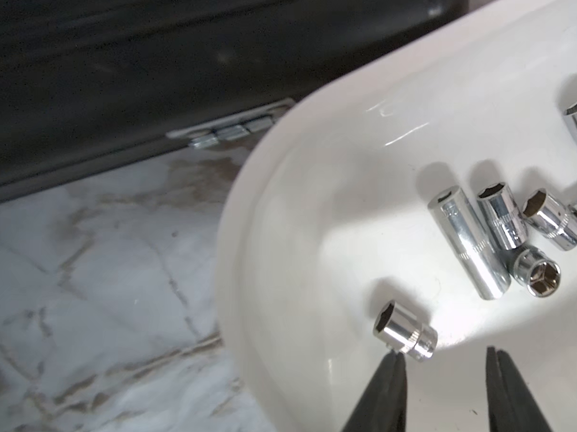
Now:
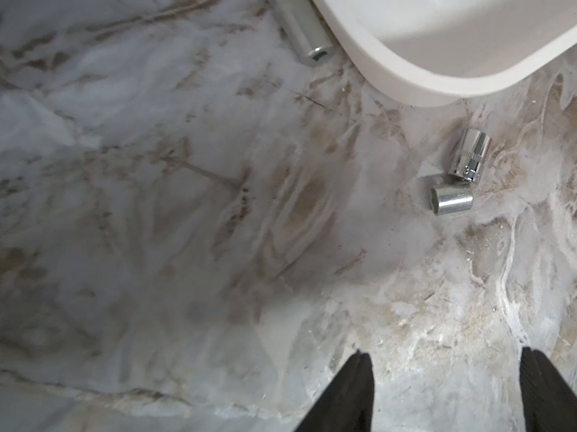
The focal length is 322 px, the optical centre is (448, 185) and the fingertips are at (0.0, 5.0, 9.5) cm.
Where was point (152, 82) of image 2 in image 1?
[188, 411]
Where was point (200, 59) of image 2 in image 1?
[237, 384]
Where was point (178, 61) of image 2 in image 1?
[215, 389]
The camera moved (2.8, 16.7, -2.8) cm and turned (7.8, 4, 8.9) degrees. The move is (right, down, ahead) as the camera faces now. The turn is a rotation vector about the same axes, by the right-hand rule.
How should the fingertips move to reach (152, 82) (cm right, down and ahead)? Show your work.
Match in image 1: (188, 411)
Lens distortion: small
With the camera's turn undone = (188, 411) rotated by (-7.8, -4, -8.9) degrees = (161, 552)
Parallax in y = 552 - 82 = 470 px
Pixels from centre = 552 - 185 = 367 px
Depth = (focal length · move down - pixels from centre · move ahead) / parallax = (322 · 16.7 - 367 · (-2.8)) / 470 = (5377.4 - (-1027.6)) / 470 = 6405 / 470 = 13.6 cm
Right of the camera ≈ -12.5 cm
Down from the camera ≈ -4.1 cm
From the fingertips = (right, down, depth) - fingertips = (-12.5, -4.1, 13.6) - (0.0, 5.0, 9.5) = (-12.5, -9.1, 4.1) cm
Between the fingers? no
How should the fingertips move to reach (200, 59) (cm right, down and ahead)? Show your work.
Match in image 1: (237, 384)
Lens distortion: small
With the camera's turn undone = (237, 384) rotated by (-7.8, -4, -8.9) degrees = (220, 502)
Parallax in y = 502 - 59 = 443 px
Pixels from centre = 502 - 185 = 317 px
Depth = (focal length · move down - pixels from centre · move ahead) / parallax = (322 · 16.7 - 317 · (-2.8)) / 443 = (5377.4 - (-887.6)) / 443 = 6265 / 443 = 14.1 cm
Right of the camera ≈ -10.8 cm
Down from the camera ≈ -5.3 cm
From the fingertips = (right, down, depth) - fingertips = (-10.8, -5.3, 14.1) - (0.0, 5.0, 9.5) = (-10.8, -10.3, 4.6) cm
Between the fingers? no
